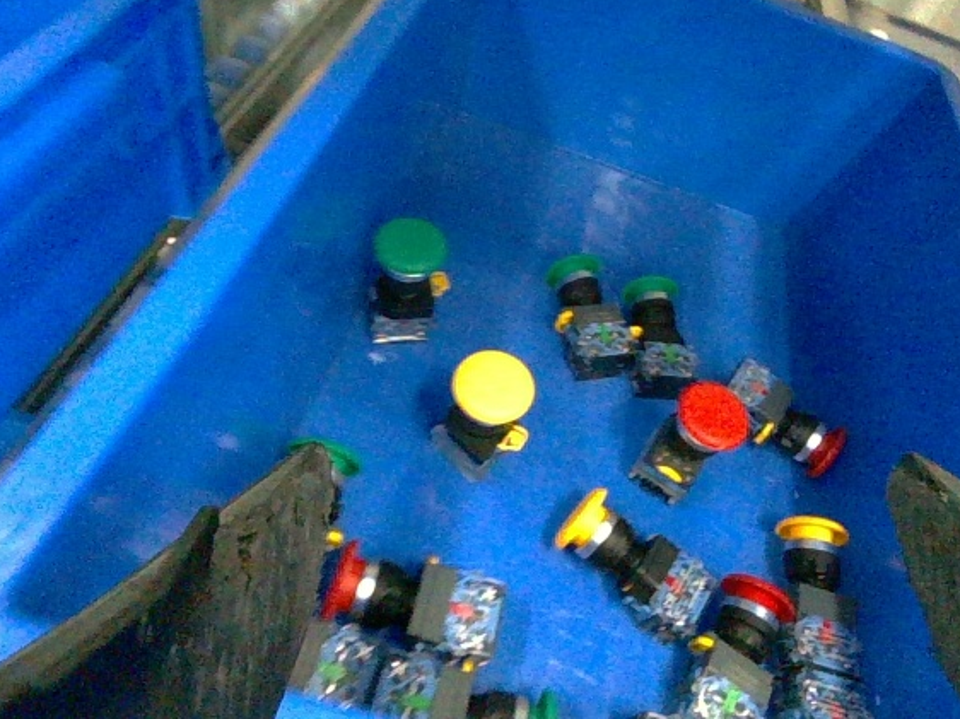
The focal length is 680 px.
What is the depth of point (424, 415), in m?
0.382
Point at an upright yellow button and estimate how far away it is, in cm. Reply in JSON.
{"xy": [494, 388], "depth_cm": 32.3}
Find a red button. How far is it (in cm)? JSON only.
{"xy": [713, 417], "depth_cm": 35.3}
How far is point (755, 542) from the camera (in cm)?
39.2
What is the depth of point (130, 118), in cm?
32.1
